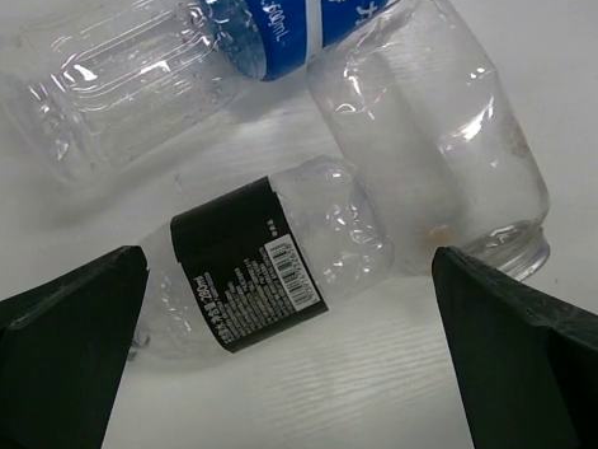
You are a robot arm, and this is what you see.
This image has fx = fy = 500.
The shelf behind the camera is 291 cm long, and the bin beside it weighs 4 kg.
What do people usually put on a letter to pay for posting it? A postage stamp
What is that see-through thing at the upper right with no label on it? It is a clear, empty-looking container, like a bottle or jar.
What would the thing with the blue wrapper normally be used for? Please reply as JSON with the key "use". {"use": "holding a drink"}
The black-labelled bottle at [246, 265] — depth? ~18.0 centimeters
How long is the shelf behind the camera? 291 cm
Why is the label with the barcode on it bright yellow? The label with the barcode is actually black, not yellow.
